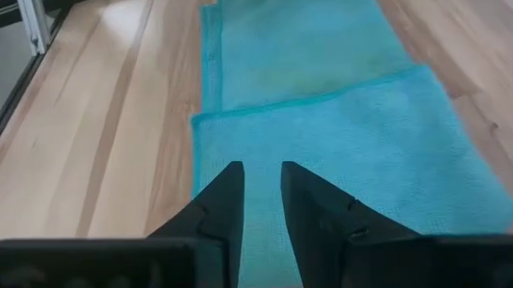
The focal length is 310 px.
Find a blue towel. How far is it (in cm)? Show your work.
Position in the image: (300, 39)
Endpoints: (203, 56), (382, 15)
Size in pixels = √((382 - 203)² + (56 - 15)²) = 184 px
Actual size ≈ 15.6 cm
Depth = focal length · actual size / size in pixels = 310 · 15.6 / 184 = 26.3 cm
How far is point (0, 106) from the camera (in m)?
0.374
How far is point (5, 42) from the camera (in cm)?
48.1
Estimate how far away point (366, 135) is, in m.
0.192
